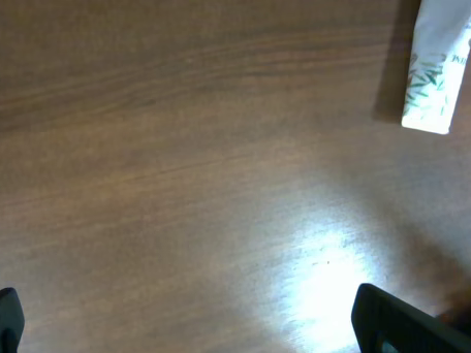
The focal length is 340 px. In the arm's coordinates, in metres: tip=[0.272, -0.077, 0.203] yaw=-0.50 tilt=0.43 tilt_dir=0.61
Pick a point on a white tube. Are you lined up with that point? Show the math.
White tube: pixel (447, 21)
Spot straight below the gripper: (141, 205)
Gap right in the image ≈ 0.322 m
Gap up in the image ≈ 0.193 m
Image right, in the arm's axes = (cos(yaw), sin(yaw)) = (cos(-0.50), sin(-0.50)) = (0.878, -0.479)
Image up, in the arm's axes = (-sin(yaw), cos(yaw)) = (0.479, 0.878)
Move = gap right × image right + gap up × image up = 0.322 × (0.878, -0.479) + 0.193 × (0.479, 0.878) = (0.375, 0.015) m
New position = tip + move = (0.272, -0.077) + (0.375, 0.015) = (0.647, -0.062) m
Distance to move = √(0.375² + 0.015²) = 0.375 m
Lined up (within 0.02 m)? 0.375 ≥ 0.02, so no
